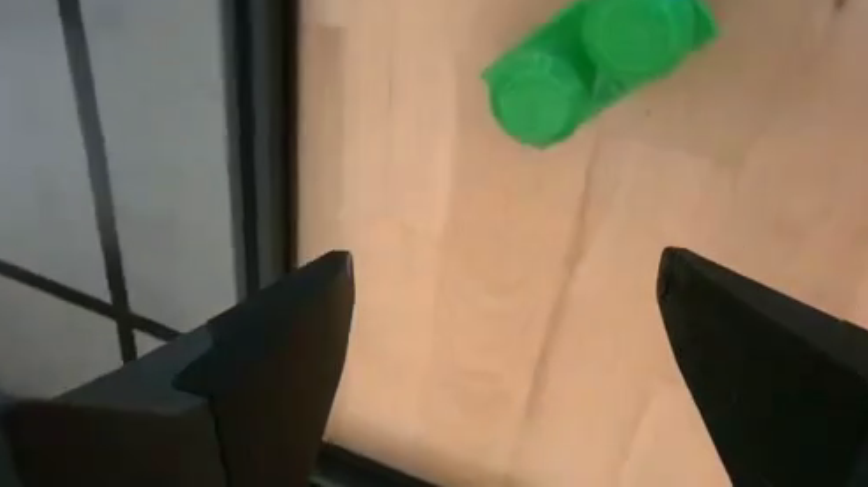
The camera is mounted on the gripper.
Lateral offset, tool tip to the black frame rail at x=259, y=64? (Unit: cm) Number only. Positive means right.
-8.2
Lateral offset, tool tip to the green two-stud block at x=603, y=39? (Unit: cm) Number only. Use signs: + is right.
+2.2
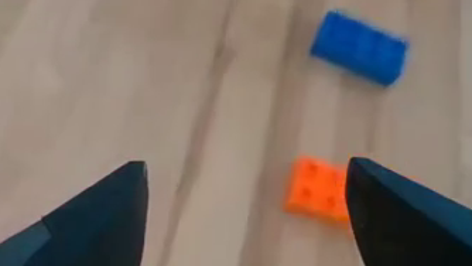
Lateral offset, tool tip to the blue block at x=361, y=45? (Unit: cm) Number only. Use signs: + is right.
+10.0
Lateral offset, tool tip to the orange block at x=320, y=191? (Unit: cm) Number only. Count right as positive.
+6.0
